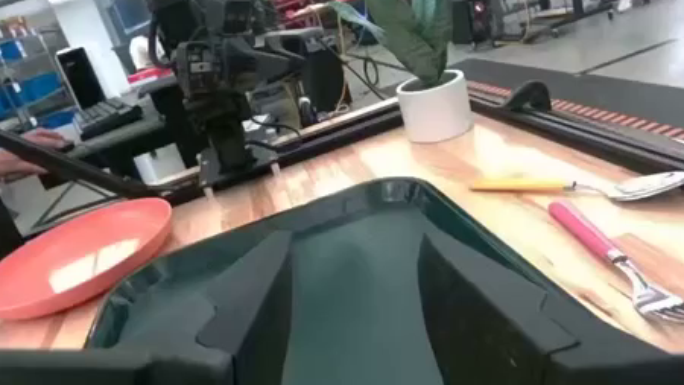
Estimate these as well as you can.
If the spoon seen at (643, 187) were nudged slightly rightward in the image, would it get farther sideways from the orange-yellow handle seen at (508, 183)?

Yes.

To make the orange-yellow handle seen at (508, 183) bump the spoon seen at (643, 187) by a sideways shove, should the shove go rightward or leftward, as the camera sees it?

Rightward.

